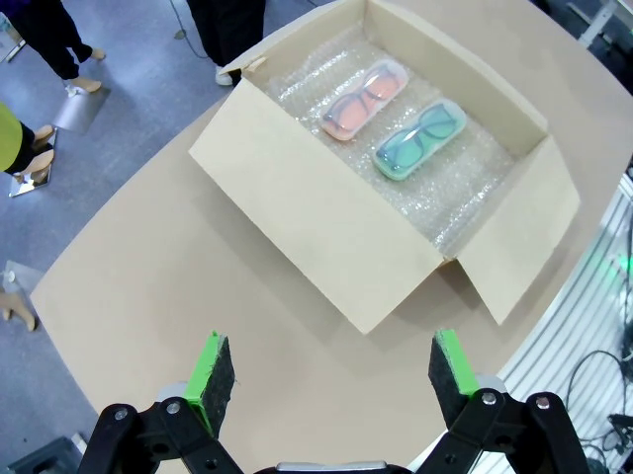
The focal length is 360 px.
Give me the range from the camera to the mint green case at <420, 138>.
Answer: The camera is 18.9 inches from the mint green case at <420, 138>.
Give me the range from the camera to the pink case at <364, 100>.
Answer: The camera is 19.8 inches from the pink case at <364, 100>.
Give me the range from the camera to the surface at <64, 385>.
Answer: The camera is 50.6 inches from the surface at <64, 385>.
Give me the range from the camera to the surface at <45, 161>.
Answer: The camera is 59.0 inches from the surface at <45, 161>.
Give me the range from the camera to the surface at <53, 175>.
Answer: The camera is 60.1 inches from the surface at <53, 175>.
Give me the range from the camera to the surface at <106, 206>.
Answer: The camera is 20.0 inches from the surface at <106, 206>.
